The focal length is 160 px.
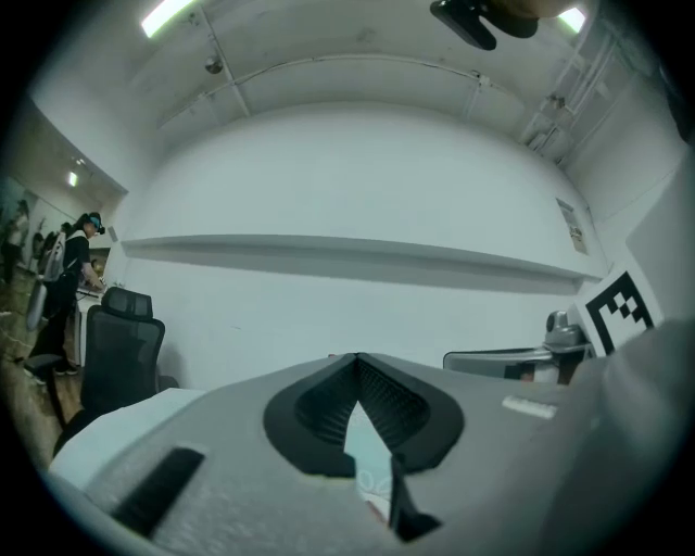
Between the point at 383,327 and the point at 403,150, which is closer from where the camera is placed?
the point at 383,327

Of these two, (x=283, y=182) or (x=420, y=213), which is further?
(x=283, y=182)

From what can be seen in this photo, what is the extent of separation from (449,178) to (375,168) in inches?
17.78

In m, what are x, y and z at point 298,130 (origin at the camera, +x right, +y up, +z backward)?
(-0.415, 1.172, -1.022)

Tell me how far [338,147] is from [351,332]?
115.7 cm

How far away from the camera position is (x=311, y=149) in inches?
36.86

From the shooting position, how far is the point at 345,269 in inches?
34.55

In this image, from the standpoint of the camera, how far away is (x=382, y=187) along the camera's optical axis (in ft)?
2.661

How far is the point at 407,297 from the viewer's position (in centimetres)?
82.3

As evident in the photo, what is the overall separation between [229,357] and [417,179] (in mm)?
1501

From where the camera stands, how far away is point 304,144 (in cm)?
95.7

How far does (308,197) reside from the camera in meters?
0.821

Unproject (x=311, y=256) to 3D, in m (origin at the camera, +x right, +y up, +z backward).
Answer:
(-0.219, 0.114, -0.907)

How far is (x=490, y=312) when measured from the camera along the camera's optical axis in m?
0.771

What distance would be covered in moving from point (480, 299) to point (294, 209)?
1.150 m

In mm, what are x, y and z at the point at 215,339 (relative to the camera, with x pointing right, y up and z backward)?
(-827, -386, -808)

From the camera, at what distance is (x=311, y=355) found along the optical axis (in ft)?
2.530

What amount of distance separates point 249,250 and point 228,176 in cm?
63.2

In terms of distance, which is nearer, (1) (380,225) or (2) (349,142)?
(1) (380,225)

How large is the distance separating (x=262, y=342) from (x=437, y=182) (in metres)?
1.332

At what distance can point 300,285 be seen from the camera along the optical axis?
868 millimetres
